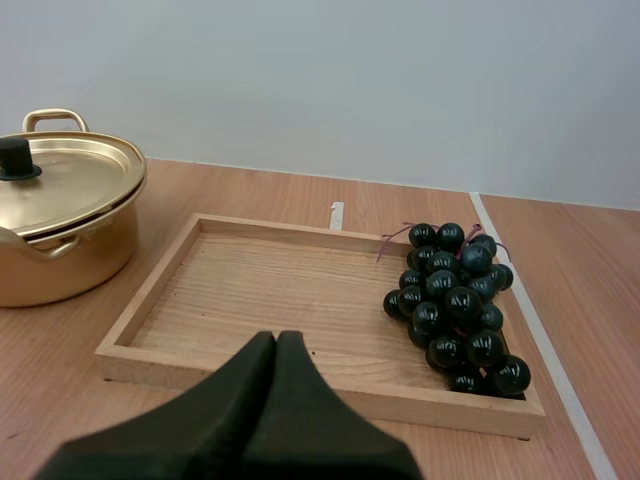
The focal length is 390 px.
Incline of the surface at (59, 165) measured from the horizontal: 6°
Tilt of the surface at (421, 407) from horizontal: 87°
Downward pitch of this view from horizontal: 36°
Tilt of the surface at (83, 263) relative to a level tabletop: 78°
